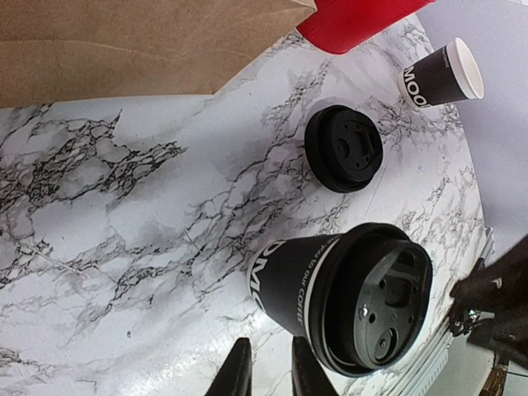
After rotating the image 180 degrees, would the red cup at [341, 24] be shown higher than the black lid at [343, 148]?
no
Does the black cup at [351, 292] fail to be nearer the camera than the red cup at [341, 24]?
no
